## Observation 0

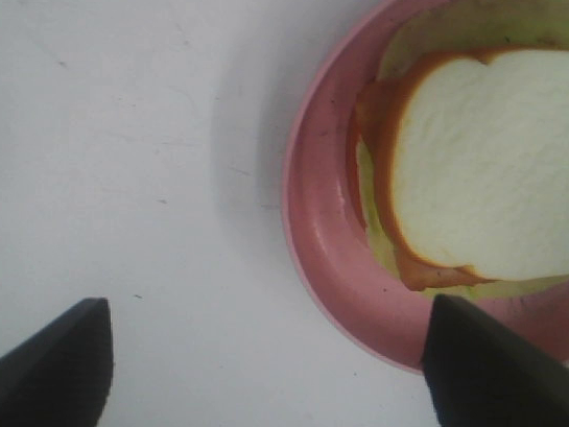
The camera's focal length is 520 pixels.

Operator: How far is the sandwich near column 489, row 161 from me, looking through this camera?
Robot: 227 mm
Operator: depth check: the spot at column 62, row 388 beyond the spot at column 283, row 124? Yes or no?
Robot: no
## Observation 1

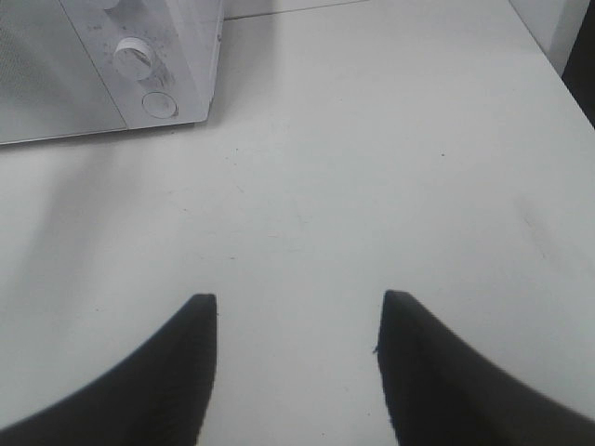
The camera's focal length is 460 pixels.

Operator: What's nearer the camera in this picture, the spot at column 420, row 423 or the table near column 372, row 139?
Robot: the spot at column 420, row 423
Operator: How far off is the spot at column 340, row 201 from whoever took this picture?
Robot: 452 mm
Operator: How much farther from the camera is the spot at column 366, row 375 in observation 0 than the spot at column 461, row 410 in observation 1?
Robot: 235 mm
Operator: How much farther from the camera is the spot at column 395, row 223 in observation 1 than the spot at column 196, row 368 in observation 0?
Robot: 133 mm
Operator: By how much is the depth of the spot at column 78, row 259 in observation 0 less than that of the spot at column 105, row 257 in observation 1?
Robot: 169 mm
